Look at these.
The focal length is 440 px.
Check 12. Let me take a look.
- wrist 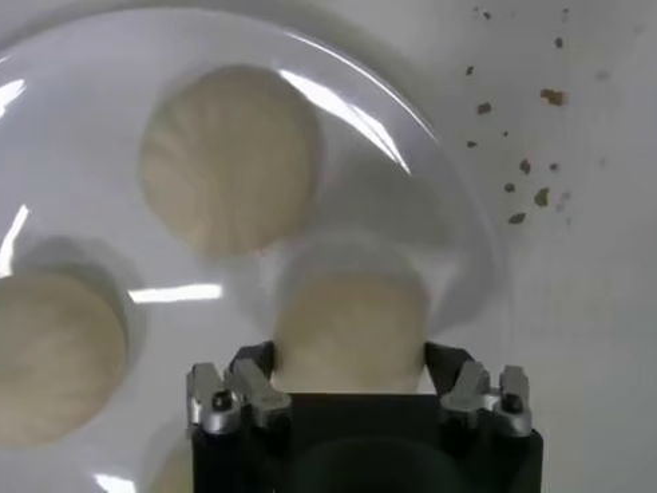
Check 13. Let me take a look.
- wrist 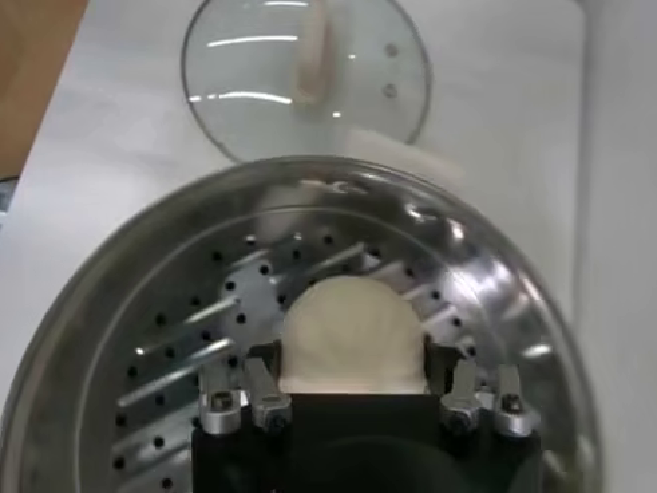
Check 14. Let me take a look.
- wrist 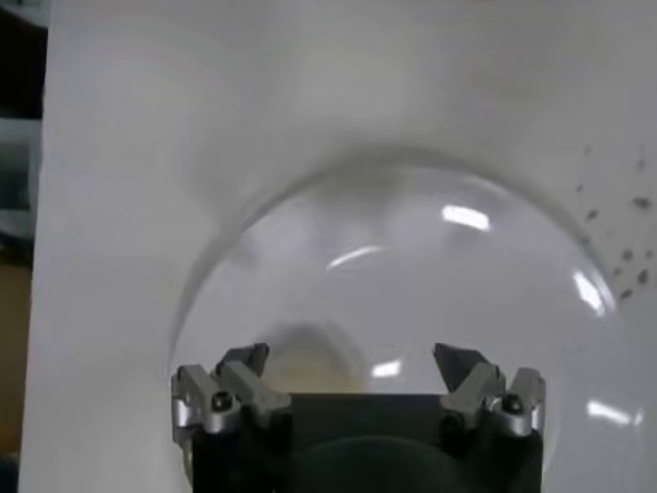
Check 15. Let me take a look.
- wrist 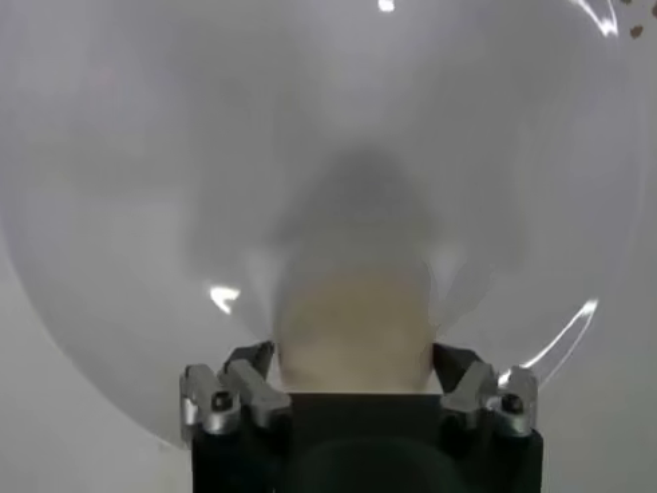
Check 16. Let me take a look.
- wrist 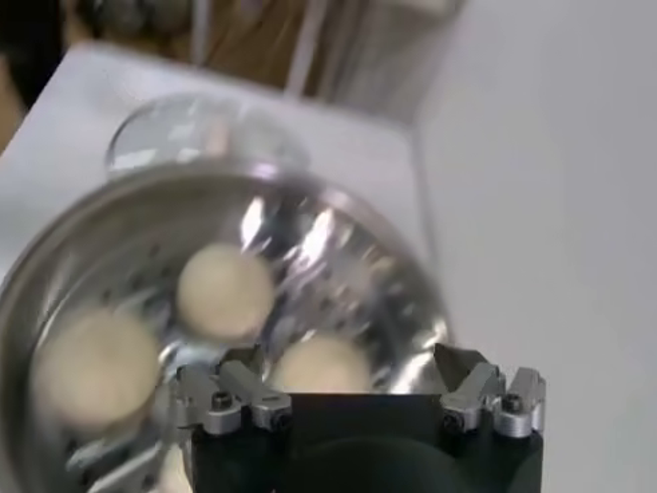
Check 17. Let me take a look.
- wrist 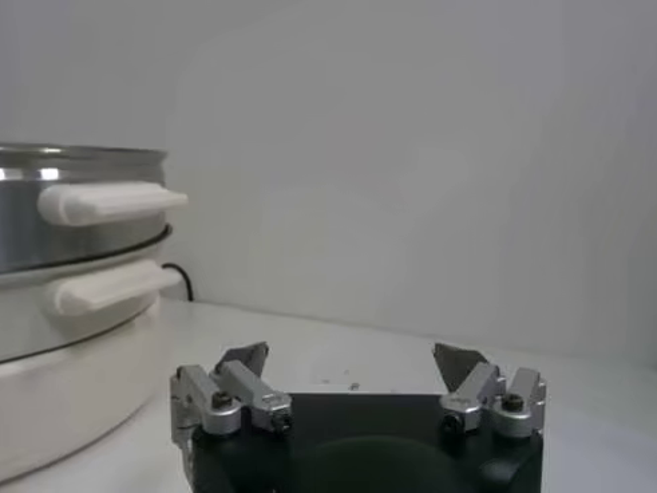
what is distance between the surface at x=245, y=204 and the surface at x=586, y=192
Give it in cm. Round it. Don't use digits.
Forty-two centimetres.

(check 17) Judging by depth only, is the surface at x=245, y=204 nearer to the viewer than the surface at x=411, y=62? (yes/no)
No.

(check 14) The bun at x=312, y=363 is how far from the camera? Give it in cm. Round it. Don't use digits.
Thirty-one centimetres.

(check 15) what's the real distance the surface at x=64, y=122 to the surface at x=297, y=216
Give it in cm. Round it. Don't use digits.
Twelve centimetres.

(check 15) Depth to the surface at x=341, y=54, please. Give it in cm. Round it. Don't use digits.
Twenty-three centimetres.

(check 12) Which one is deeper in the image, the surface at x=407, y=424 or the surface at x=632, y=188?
The surface at x=632, y=188.

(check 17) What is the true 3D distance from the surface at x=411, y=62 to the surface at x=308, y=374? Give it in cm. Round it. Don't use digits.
Thirty-seven centimetres.

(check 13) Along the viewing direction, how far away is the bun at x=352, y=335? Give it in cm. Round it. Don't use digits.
Twenty-three centimetres.

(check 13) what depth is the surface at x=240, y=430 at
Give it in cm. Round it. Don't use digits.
Fifteen centimetres.

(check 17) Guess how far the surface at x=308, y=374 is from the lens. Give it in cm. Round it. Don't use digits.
Forty-six centimetres.

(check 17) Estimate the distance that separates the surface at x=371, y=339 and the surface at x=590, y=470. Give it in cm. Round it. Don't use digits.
Twenty-seven centimetres.

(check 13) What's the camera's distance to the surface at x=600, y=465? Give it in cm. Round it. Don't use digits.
Twenty-three centimetres.

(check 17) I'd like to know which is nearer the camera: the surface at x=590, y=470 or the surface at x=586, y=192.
The surface at x=590, y=470.

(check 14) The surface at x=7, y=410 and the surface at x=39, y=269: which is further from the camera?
The surface at x=7, y=410.

